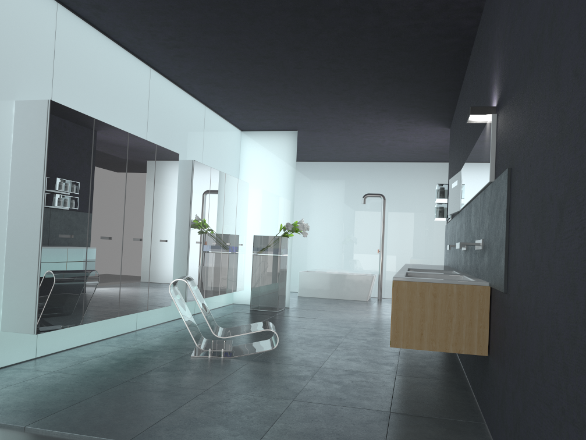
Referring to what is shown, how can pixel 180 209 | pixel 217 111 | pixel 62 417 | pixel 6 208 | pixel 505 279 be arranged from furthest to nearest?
pixel 217 111 → pixel 180 209 → pixel 6 208 → pixel 62 417 → pixel 505 279

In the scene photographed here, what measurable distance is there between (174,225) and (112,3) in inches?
121

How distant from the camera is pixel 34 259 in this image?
190 inches

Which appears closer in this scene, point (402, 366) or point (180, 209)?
point (402, 366)

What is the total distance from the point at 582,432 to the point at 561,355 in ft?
1.15

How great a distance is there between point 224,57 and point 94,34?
1649 mm

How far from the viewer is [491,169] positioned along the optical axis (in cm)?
403

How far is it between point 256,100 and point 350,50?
2767mm

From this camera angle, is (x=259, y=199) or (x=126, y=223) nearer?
(x=126, y=223)

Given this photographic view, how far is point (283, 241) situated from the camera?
405 inches

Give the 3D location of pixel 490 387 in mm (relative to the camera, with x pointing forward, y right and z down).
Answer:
(3769, 1455, 1230)

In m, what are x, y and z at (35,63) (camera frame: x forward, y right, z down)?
(5.25, -2.60, -1.58)

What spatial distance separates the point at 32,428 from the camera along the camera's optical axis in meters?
3.41

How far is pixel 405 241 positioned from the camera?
14.1 m

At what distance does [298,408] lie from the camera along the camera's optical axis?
4.09 m

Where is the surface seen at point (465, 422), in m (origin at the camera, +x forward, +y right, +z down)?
(3.95, 1.33, 1.56)

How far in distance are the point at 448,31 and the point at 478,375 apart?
3.74 m

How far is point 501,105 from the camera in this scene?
3.82 m

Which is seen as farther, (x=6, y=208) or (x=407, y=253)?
(x=407, y=253)

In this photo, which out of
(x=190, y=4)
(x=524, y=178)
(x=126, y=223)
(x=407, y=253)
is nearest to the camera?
(x=524, y=178)

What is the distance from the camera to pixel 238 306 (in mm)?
10743

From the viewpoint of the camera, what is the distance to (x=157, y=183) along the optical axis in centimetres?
695

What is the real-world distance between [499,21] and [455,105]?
469 centimetres
